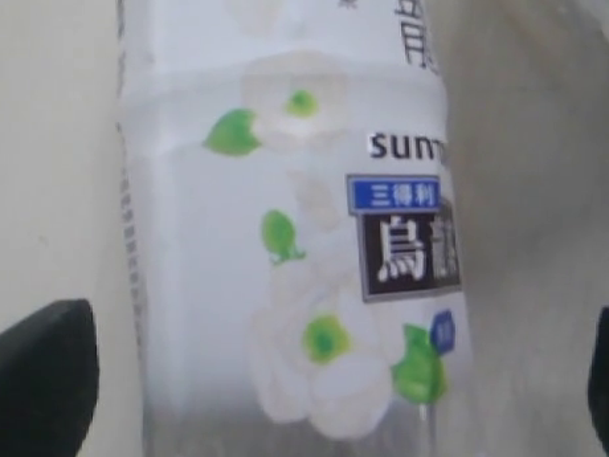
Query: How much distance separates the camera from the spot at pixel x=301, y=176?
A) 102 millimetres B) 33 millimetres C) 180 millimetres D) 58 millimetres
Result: A
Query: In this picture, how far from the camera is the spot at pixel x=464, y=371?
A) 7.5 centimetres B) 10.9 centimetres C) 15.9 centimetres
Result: B
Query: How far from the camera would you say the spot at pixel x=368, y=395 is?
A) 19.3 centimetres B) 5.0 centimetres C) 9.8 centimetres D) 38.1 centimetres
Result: C
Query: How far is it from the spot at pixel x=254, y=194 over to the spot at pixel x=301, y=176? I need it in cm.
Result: 0.8 centimetres.
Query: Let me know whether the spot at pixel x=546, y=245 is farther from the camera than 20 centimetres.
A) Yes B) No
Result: B
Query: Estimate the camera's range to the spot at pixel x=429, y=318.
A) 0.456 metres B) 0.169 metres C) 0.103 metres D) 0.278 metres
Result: C
